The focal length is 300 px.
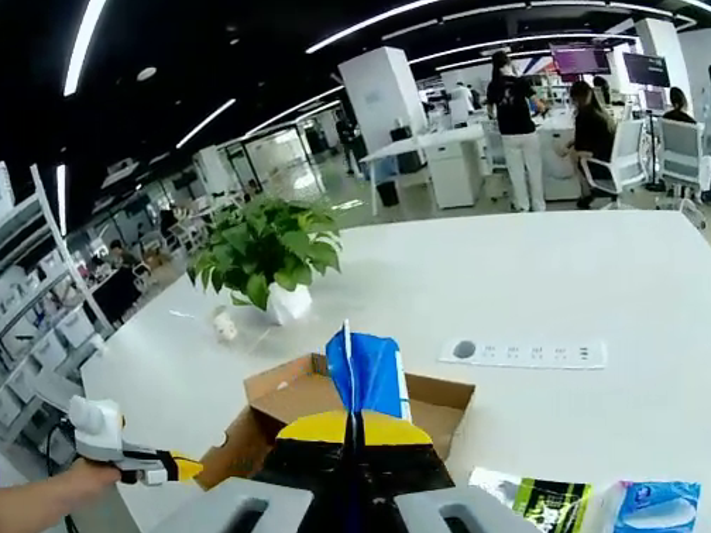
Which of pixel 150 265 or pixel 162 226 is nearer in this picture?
pixel 150 265

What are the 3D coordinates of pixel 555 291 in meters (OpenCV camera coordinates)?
(0.407, 0.049, 0.510)

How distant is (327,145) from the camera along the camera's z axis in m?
5.68

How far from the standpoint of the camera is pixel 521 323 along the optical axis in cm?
47.9

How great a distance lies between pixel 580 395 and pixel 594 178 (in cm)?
230.0

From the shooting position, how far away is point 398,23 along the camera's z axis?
3.61 metres

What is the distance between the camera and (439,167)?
2937 millimetres

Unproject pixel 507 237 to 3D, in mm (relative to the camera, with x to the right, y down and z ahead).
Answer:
(423, -82, 756)

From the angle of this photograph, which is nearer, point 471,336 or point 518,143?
point 471,336

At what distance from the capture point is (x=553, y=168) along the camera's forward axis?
89.50 inches

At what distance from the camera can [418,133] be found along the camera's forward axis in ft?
15.97

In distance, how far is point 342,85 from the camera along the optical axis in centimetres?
514.6

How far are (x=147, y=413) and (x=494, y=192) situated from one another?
3507 mm

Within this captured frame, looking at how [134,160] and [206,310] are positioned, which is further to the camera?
[134,160]

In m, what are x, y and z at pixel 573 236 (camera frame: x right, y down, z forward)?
(0.580, -0.083, 0.639)

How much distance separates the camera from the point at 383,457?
0.07 m

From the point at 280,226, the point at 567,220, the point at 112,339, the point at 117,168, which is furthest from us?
the point at 117,168

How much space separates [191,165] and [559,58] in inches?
267.70

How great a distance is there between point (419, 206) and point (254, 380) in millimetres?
3364

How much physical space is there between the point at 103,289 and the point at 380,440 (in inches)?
112.38

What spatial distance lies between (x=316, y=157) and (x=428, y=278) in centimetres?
551.5

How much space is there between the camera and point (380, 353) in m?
0.12

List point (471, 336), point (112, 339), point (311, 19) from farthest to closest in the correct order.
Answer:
point (311, 19) → point (112, 339) → point (471, 336)
